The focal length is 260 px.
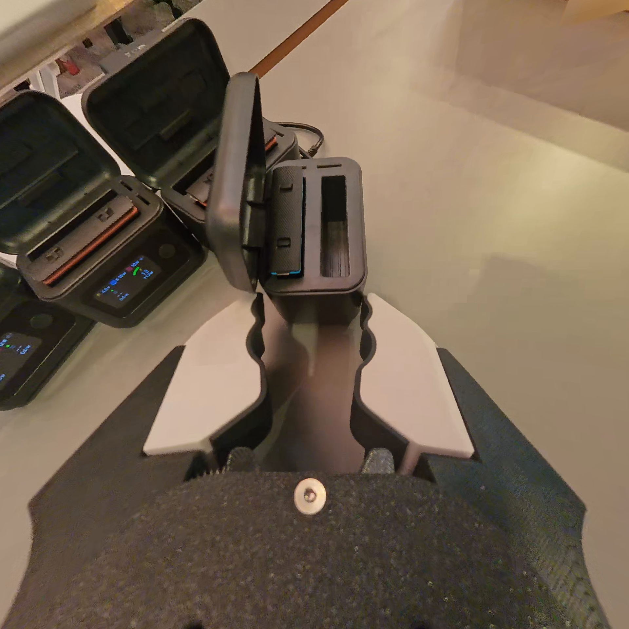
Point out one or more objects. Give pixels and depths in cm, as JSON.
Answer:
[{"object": "open charger", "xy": [314, 289], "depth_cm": 11.1}]

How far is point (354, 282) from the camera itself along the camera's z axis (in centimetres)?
11.0

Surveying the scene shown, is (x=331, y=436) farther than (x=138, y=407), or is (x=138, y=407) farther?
(x=331, y=436)

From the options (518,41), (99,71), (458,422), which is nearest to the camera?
(458,422)

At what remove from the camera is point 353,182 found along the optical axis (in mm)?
126

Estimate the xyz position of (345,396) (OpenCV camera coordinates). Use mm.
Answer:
(17, 44, 141)

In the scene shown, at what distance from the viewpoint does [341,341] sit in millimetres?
153

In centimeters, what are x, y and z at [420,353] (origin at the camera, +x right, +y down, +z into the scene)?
(3.6, 1.3, 8.9)

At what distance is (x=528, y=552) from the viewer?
0.150 ft

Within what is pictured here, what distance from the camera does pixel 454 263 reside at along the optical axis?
0.530ft

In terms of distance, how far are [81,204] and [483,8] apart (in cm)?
38.5

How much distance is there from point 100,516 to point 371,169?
0.223 metres

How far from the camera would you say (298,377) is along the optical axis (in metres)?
0.148

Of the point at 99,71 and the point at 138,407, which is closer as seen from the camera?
the point at 138,407

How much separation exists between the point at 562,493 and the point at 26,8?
30.2cm

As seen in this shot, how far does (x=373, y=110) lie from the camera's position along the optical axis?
21.9 centimetres

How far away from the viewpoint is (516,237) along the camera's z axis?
163 millimetres
